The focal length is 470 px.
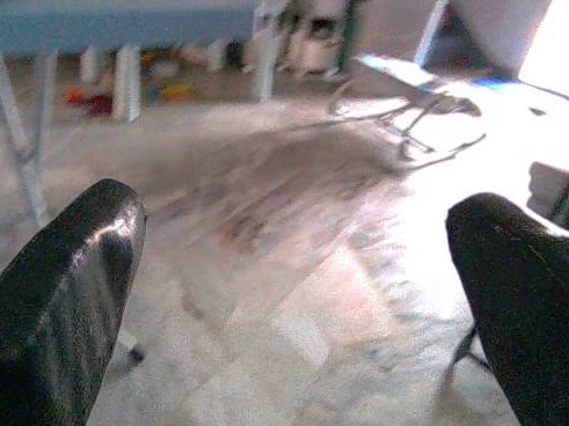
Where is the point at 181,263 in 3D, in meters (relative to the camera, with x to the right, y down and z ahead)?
(-0.246, 0.119, 1.109)

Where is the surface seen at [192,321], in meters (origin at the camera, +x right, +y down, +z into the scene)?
(-0.190, 0.222, 0.973)

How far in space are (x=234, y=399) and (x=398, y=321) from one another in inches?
16.49

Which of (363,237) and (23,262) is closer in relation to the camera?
(23,262)

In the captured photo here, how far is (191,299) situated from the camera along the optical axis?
1.023 m

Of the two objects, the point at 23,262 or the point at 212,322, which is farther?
the point at 212,322

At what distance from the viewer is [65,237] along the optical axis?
0.237 ft

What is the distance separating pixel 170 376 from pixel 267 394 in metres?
0.179

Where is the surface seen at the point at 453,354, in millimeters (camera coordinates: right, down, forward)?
(353, 296, 1025)

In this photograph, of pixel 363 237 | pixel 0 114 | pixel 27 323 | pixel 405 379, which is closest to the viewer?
pixel 27 323

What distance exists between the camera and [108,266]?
0.264ft

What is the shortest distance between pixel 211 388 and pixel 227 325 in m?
0.145

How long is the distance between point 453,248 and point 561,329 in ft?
0.123

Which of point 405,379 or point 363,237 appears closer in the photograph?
point 405,379

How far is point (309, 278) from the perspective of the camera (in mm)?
1148

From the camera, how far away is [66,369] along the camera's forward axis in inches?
2.59

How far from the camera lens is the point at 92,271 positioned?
0.074m

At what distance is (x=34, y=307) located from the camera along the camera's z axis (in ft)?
0.196

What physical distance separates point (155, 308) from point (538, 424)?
97.0 cm

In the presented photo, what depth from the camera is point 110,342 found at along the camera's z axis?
0.087 m

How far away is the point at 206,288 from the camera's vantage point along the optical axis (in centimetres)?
105.7

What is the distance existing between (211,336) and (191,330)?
0.137ft

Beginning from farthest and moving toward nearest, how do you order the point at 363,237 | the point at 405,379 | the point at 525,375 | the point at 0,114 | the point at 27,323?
the point at 363,237 > the point at 405,379 > the point at 0,114 > the point at 525,375 > the point at 27,323
